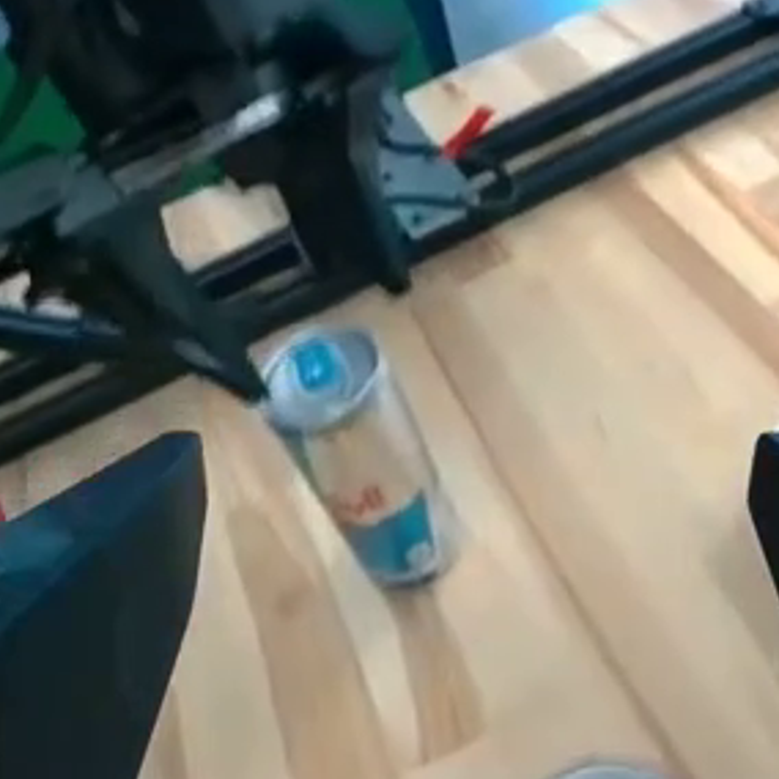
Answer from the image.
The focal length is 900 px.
The estimated depth of the can at <341, 418> from the camera is 330 millimetres.
To grasp the can at <341, 418>, the gripper must open about 48 millimetres.
